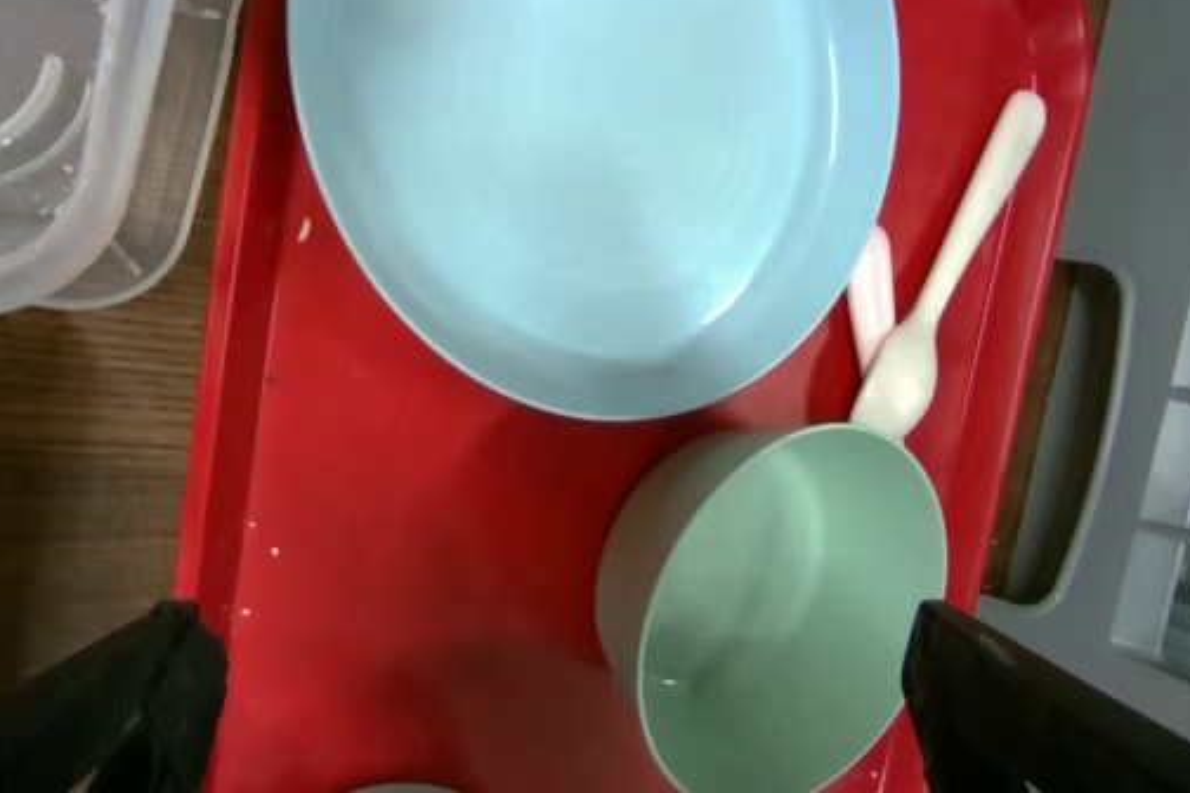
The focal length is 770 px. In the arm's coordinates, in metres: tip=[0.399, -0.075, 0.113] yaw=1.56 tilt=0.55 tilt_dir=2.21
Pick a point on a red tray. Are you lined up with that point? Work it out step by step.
Red tray: at (404, 501)
Spot straight below the gripper: (363, 440)
Error right in the picture ≈ 0.011 m
Error up in the picture ≈ -0.019 m
Picture right, in the arm's axes = (cos(yaw), sin(yaw)) = (cos(1.56), sin(1.56)) = (0.011, 1.000)
Picture up, in the arm's axes = (-sin(yaw), cos(yaw)) = (-1.000, 0.011)
Move = error right × picture right + error up × picture up = 0.011 × (0.011, 1.000) + (-0.019) × (-1.000, 0.011) = (0.019, 0.011) m
New position = tip + move = (0.399, -0.075) + (0.019, 0.011) = (0.418, -0.064) m
Distance to move = √(0.019² + 0.011²) = 0.022 m
Lined up (within 0.02 m)? 0.022 ≥ 0.02, so no
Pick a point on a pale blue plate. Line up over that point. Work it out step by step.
Pale blue plate: at (598, 112)
Spot straight below the gripper: (363, 440)
Error right in the picture ≈ 0.067 m
Error up in the picture ≈ 0.090 m
Picture right, in the arm's axes = (cos(yaw), sin(yaw)) = (cos(1.56), sin(1.56)) = (0.011, 1.000)
Picture up, in the arm's axes = (-sin(yaw), cos(yaw)) = (-1.000, 0.011)
Move = error right × picture right + error up × picture up = 0.067 × (0.011, 1.000) + 0.090 × (-1.000, 0.011) = (-0.089, 0.068) m
New position = tip + move = (0.399, -0.075) + (-0.089, 0.068) = (0.310, -0.007) m
Distance to move = √((-0.089)² + 0.068²) = 0.112 m
Already lined up (within 0.02 m)? 0.112 ≥ 0.02, so no
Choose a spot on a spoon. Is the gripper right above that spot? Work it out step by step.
Spoon: at (898, 390)
Spot straight below the gripper: (363, 440)
Error right in the picture ≈ 0.185 m
Error up in the picture ≈ 0.004 m
Picture right, in the arm's axes = (cos(yaw), sin(yaw)) = (cos(1.56), sin(1.56)) = (0.011, 1.000)
Picture up, in the arm's axes = (-sin(yaw), cos(yaw)) = (-1.000, 0.011)
Move = error right × picture right + error up × picture up = 0.185 × (0.011, 1.000) + 0.004 × (-1.000, 0.011) = (-0.002, 0.185) m
New position = tip + move = (0.399, -0.075) + (-0.002, 0.185) = (0.397, 0.110) m
Distance to move = √((-0.002)² + 0.185²) = 0.185 m
Lined up (within 0.02 m)? 0.185 ≥ 0.02, so no
